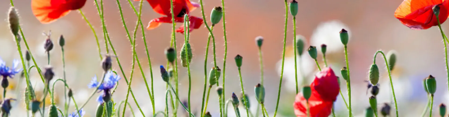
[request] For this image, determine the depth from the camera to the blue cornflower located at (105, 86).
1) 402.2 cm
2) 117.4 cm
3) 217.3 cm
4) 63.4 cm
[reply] 4) 63.4 cm
